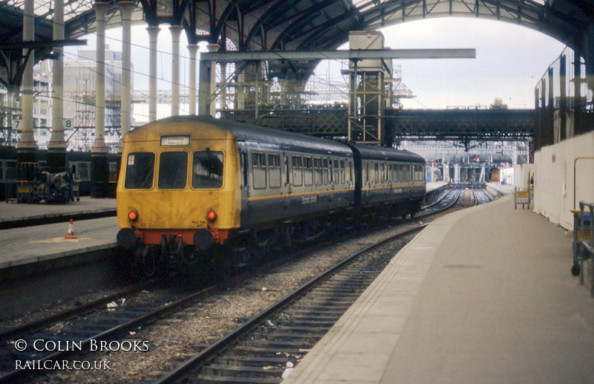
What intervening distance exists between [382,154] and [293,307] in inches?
643

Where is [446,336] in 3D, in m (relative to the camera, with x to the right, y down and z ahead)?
(1.56, 1.51, 6.86)

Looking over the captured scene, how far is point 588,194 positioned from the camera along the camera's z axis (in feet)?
52.3

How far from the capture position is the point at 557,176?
20984 mm

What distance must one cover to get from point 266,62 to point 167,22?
1414cm

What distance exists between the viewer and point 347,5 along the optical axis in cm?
5319

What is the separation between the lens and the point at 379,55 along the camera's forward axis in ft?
94.9

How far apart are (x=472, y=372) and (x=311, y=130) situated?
3725cm

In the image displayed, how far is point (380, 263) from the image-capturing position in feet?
51.2

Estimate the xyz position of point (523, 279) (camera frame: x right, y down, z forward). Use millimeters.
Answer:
(3672, 1423, 10688)

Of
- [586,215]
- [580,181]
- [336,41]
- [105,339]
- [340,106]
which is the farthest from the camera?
[336,41]

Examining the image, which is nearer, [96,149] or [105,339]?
[105,339]

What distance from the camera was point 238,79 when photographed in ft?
156

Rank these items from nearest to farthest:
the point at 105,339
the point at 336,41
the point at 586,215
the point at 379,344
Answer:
the point at 379,344, the point at 105,339, the point at 586,215, the point at 336,41

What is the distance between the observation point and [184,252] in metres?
12.0

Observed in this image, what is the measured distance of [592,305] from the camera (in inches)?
331

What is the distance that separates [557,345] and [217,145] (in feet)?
23.3

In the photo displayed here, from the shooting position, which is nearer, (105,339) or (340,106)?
(105,339)

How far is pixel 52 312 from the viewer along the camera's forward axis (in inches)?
397

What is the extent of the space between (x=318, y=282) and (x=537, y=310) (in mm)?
4929

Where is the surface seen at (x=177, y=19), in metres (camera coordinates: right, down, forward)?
(-6.42, -9.22, 35.22)

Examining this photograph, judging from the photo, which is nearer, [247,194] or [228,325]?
[228,325]

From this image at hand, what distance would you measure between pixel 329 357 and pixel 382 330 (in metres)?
1.27
